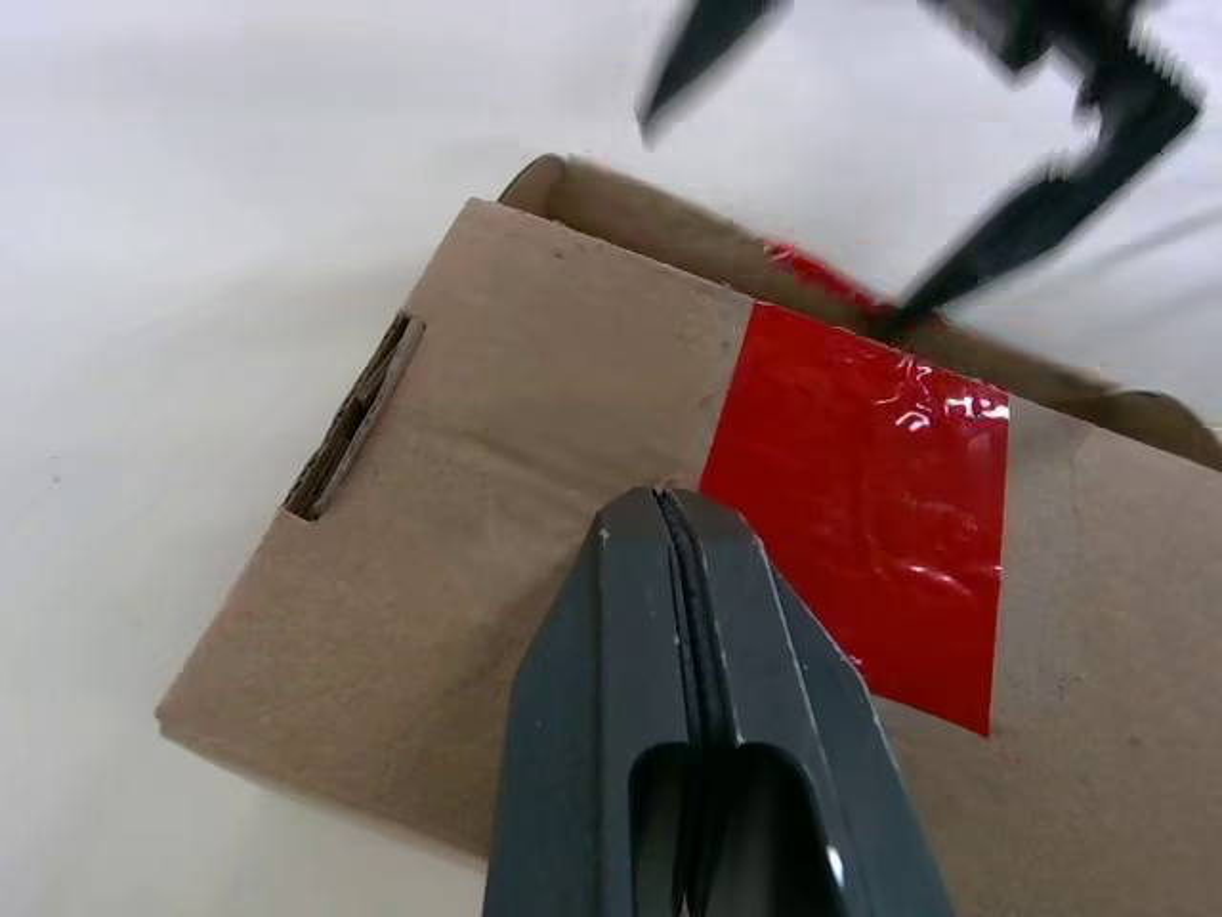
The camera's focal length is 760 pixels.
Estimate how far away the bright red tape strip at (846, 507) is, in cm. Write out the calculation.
Physical size ~ 4.3 cm
Endpoints: (708, 458), (999, 563)
Apparent size = sqrt((999 - 708)**2 + (563 - 458)**2) = 309 px
Depth = focal length * physical size / apparent size = 760 * 4.3 / 309 = 10.6 cm
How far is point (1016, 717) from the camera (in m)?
0.097
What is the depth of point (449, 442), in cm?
10.2
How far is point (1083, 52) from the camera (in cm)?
14.3
